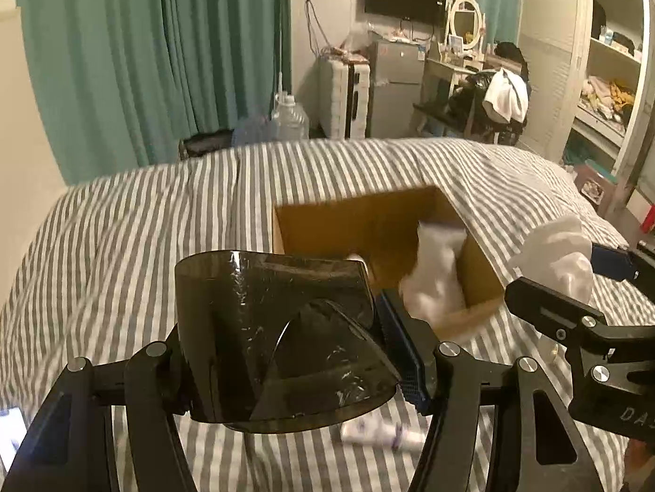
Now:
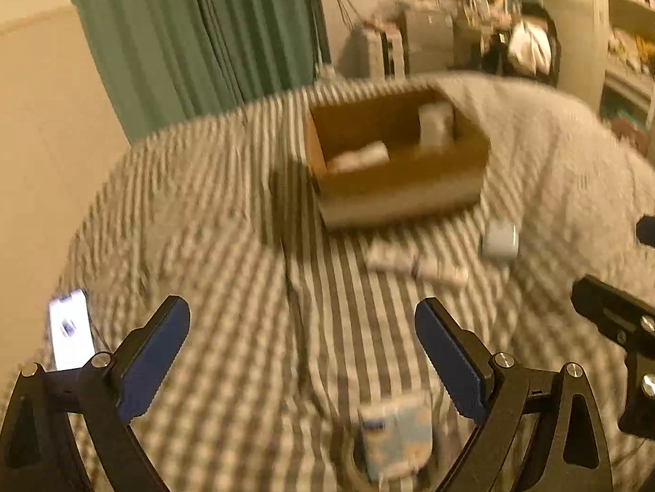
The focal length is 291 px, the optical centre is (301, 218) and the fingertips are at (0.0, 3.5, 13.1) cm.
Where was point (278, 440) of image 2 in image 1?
out of view
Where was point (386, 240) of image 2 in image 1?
[364, 404]
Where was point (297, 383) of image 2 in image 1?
out of view
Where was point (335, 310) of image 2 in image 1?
[305, 483]
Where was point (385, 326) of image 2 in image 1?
out of view
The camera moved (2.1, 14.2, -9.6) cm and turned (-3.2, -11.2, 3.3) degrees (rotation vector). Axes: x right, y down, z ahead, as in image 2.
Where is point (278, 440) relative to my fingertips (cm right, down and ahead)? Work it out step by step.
Match in image 1: out of view, so can't triangulate
Estimated depth ≈ 17.5 cm
Right of the camera ≈ -1.8 cm
Down from the camera ≈ 17.1 cm
From the fingertips = (right, down, depth) - fingertips = (-1.8, 17.1, 17.5) - (0.0, 3.5, 13.1) = (-1.8, 13.6, 4.4) cm
If I closed now, would that point be between the fingertips? no
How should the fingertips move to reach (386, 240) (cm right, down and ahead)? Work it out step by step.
Match in image 1: (364, 404)
Lens distortion: too large to triangulate
Estimated depth ≈ 34.8 cm
Right of the camera ≈ 10.5 cm
Down from the camera ≈ 2.7 cm
From the fingertips = (right, down, depth) - fingertips = (10.5, 2.7, 34.8) - (0.0, 3.5, 13.1) = (10.5, -0.8, 21.7) cm
If I closed now, would that point be between the fingertips? no
